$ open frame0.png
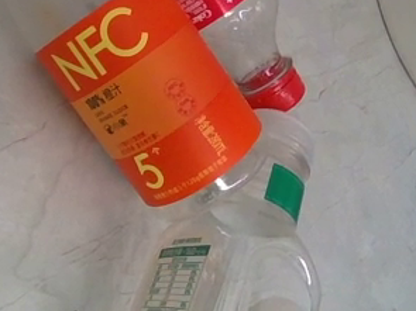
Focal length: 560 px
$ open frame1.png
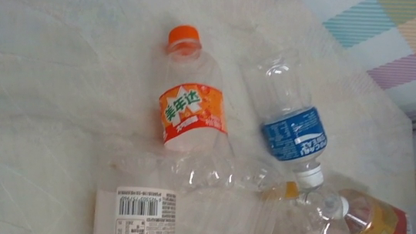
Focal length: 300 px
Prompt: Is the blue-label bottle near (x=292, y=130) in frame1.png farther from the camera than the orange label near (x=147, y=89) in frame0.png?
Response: Yes.

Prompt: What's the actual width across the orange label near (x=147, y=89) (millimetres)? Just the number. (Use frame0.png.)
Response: 72

